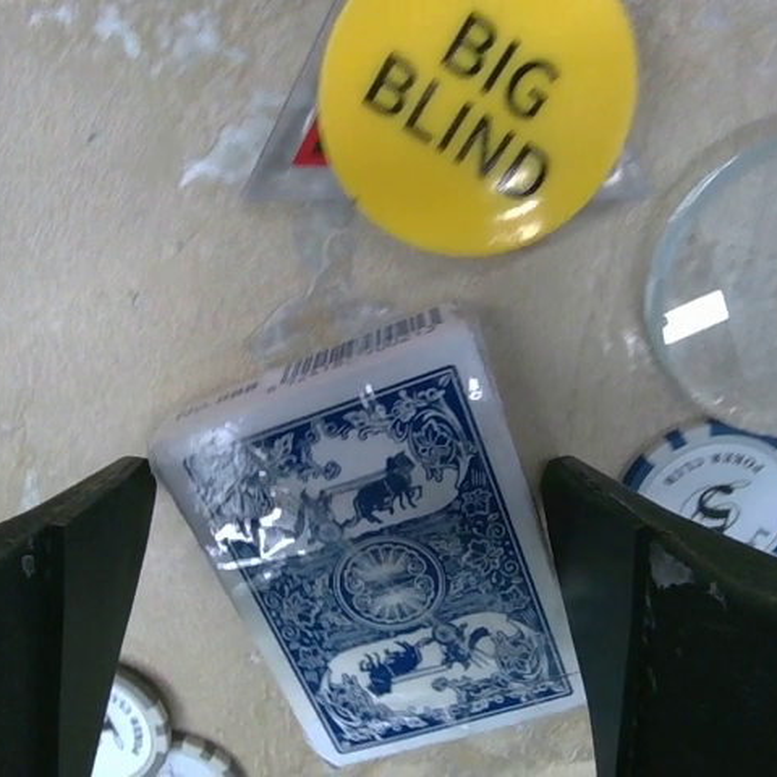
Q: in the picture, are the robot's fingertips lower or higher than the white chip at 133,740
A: higher
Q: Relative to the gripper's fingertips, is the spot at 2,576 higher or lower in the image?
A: lower
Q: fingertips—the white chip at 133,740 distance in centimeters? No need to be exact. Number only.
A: 10
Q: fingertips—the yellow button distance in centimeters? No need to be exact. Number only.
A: 8
